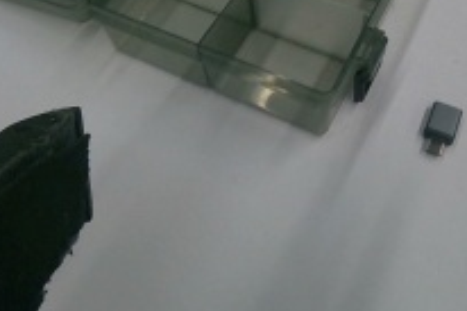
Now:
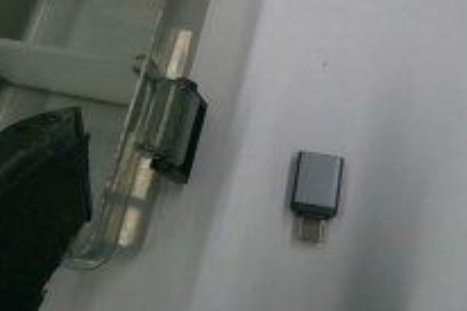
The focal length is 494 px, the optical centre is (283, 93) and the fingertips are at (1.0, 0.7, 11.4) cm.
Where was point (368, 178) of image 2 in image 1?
out of view
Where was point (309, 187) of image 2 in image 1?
[438, 122]
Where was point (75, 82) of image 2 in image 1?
[300, 30]
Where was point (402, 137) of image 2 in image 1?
out of view
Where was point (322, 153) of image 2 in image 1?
[450, 105]
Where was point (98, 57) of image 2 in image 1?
[338, 4]
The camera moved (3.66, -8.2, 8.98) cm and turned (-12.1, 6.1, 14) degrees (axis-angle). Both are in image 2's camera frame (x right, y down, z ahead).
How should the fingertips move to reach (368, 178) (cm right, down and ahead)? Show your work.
Match in image 1: out of view, so can't triangulate
Depth by eye ≈ 15.9 cm
Right of the camera = (x − centre x) × depth / focal length = (368 − 283) × 15.9 / 494 = 2.7 cm
Down from the camera = (y − centre y) × depth / focal length = (178 − 93) × 15.9 / 494 = 2.7 cm
From the fingertips = (right, down, depth) − fingertips = (2.7, 2.7, 15.9) − (1.0, 0.7, 11.4) = (1.7, 2.0, 4.5) cm
Between the fingers? no
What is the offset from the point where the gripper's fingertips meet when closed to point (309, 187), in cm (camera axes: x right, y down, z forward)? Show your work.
Match in image 1: (438, 122)
Lens distortion: small
Corrected for the turn = (438, 122) rotated by (12.1, -6.1, -14) degrees = (374, -13)
Parallax in y = -13 − 187 = -200 px
Pixels from centre = -13 − 93 = -106 px
Depth = (focal length × move down − pixels from centre × move ahead) / parallax = (494 × (-8.2) − (-106) × 8.98) / (-200) = (-4050.8 − (-951.88)) / (-200) = -3098.92 / (-200) = 15.5 cm
Right of the camera = (x − centre x) × depth / focal length = (309 − 283) × 15.5 / 494 = 0.8 cm
Down from the camera = (y − centre y) × depth / focal length = (187 − 93) × 15.5 / 494 = 2.9 cm
From the fingertips = (right, down, depth) − fingertips = (0.8, 2.9, 15.5) − (1.0, 0.7, 11.4) = (-0.2, 2.2, 4.1) cm
Between the fingers? no
